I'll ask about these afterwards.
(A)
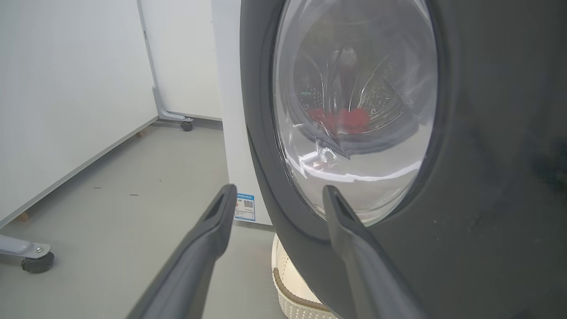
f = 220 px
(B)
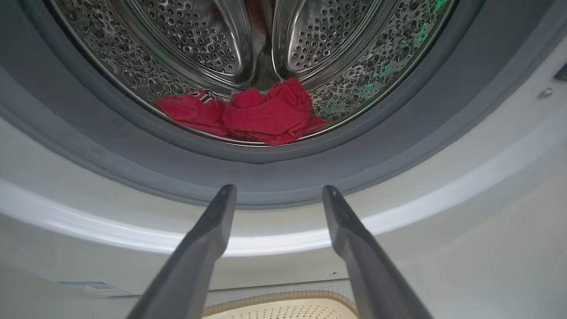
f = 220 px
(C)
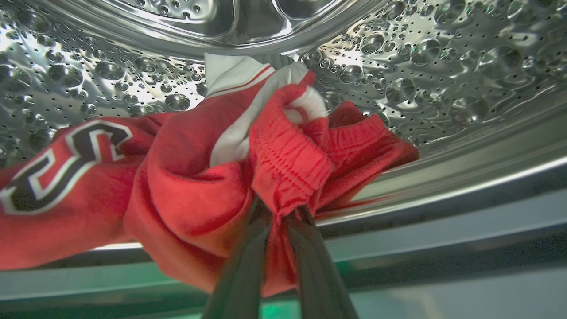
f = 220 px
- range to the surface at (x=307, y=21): 10 inches
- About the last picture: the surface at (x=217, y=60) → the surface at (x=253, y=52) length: 2 inches
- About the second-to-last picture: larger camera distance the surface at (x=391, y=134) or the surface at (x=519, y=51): The surface at (x=391, y=134)
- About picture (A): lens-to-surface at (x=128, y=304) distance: 16 inches
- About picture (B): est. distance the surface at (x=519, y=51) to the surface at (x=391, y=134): 4 inches
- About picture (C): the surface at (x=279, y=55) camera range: 11 inches
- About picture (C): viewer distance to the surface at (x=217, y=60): 10 inches
